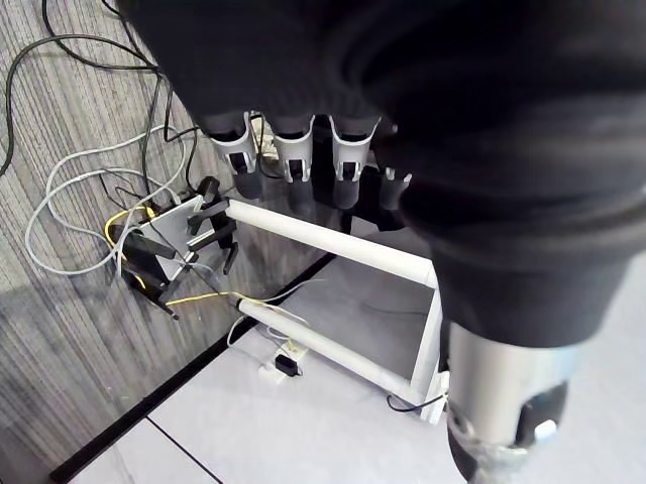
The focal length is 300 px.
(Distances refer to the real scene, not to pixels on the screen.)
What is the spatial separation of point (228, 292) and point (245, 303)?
0.07m

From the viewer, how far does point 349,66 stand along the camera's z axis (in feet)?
0.20

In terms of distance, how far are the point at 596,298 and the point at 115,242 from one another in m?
0.77

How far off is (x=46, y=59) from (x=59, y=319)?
464 millimetres

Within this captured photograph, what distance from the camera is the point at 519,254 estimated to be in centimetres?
6.3

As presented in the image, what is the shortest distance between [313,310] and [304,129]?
3.474 ft

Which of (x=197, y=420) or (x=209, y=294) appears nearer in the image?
(x=197, y=420)

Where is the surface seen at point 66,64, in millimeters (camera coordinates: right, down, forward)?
(-446, -316, 497)

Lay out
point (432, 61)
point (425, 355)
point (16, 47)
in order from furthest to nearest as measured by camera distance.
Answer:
point (425, 355), point (16, 47), point (432, 61)

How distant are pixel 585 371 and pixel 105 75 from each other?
1.44 metres

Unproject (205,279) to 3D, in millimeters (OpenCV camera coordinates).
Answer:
(-373, 79, 884)

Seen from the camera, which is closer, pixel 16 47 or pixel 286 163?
pixel 286 163

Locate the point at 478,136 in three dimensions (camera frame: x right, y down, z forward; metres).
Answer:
(0.026, -0.021, 0.054)

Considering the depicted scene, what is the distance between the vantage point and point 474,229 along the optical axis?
0.06m

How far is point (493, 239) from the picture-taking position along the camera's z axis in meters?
0.06

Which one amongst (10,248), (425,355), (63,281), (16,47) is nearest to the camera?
(16,47)

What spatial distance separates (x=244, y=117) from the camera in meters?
0.10

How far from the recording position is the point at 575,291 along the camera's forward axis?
0.220 feet

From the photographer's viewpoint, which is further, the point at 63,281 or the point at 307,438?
the point at 307,438

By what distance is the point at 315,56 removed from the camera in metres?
0.06

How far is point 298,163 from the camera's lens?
138 millimetres

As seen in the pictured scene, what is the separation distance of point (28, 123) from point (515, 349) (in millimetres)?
709

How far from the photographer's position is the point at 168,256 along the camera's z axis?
1.885 feet
